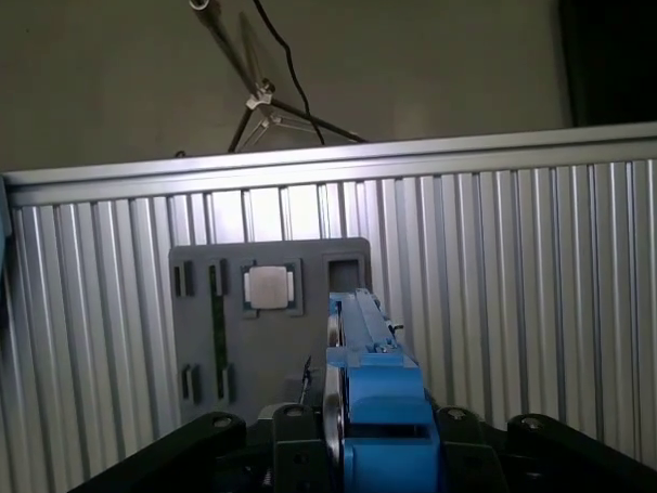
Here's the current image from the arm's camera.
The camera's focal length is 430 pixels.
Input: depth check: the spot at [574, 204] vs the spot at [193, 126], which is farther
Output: The spot at [193, 126].
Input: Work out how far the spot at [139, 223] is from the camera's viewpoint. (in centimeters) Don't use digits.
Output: Forty-four centimetres.
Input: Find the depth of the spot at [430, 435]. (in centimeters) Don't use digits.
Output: Ten centimetres.
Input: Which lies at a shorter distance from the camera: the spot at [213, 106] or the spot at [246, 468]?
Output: The spot at [246, 468].
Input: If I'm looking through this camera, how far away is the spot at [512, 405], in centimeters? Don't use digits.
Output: Forty-five centimetres.
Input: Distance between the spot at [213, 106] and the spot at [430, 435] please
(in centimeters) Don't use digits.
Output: One hundred twenty-seven centimetres.
